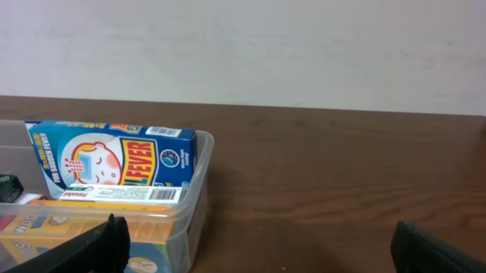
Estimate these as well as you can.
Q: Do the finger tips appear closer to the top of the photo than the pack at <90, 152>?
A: no
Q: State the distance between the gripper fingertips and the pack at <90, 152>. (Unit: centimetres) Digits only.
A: 26.7
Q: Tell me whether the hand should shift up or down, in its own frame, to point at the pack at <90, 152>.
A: down
